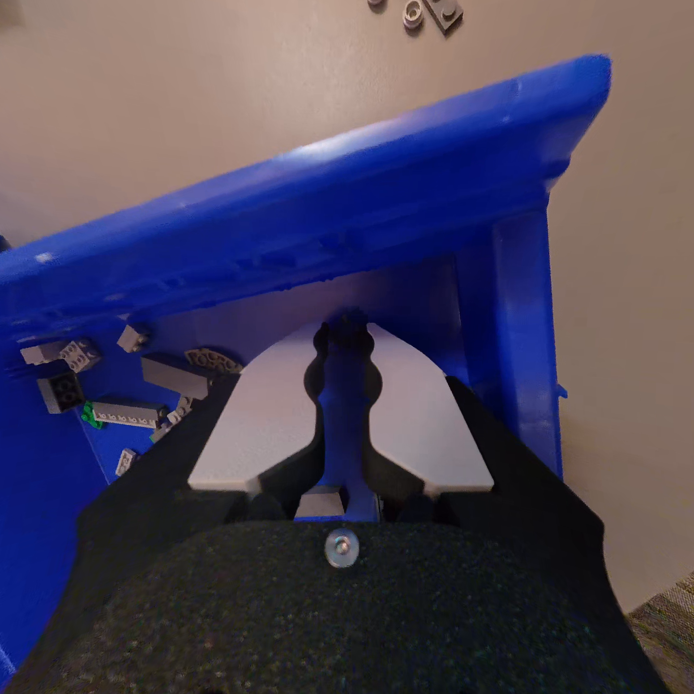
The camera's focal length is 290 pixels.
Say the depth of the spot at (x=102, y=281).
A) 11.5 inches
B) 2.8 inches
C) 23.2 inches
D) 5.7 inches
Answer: B
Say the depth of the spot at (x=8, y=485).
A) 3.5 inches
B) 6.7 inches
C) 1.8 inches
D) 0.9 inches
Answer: B
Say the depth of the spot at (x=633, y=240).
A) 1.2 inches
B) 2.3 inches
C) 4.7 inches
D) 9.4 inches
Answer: C
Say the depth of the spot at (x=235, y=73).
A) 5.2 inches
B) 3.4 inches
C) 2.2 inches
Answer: A
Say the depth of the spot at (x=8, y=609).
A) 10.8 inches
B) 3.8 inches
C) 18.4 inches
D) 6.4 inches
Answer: D
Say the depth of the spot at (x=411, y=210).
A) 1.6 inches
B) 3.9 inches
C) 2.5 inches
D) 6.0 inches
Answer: C
